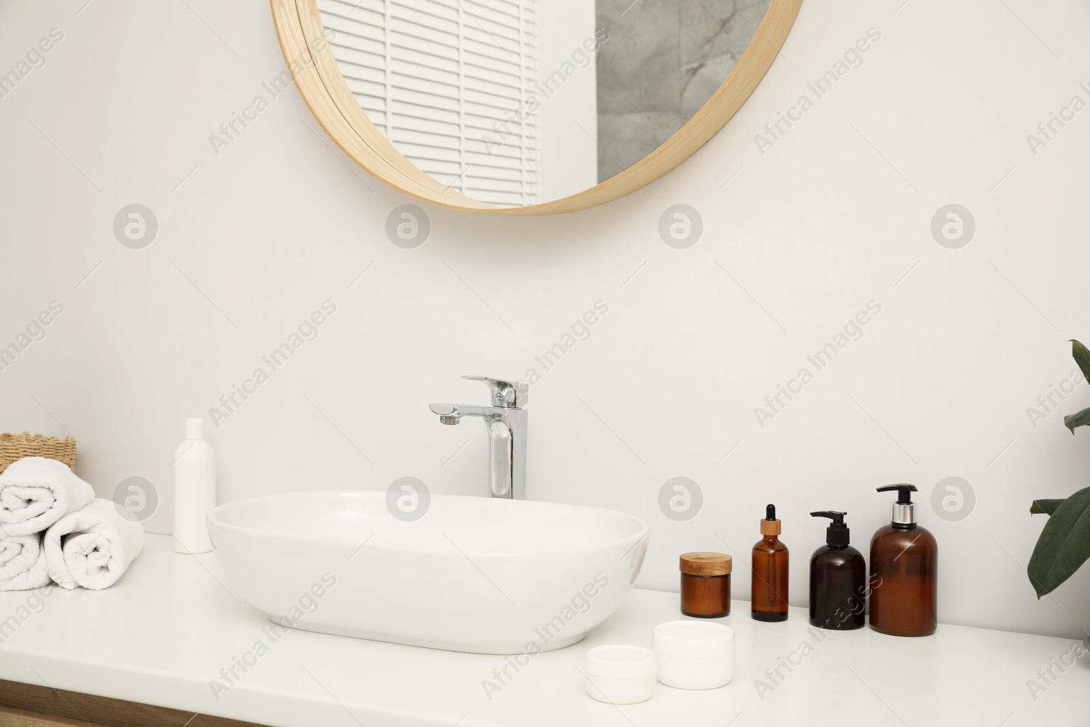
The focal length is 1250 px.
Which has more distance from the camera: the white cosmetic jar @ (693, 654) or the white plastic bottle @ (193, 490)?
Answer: The white plastic bottle.
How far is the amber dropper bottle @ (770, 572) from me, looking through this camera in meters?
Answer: Around 1.54 m.
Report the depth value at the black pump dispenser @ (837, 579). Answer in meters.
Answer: Around 1.49 m.
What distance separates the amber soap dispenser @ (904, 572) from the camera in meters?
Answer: Around 1.47 m.
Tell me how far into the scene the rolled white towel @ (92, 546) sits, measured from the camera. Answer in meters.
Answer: Around 1.68 m.
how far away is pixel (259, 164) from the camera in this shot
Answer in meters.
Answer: Around 1.95 m.
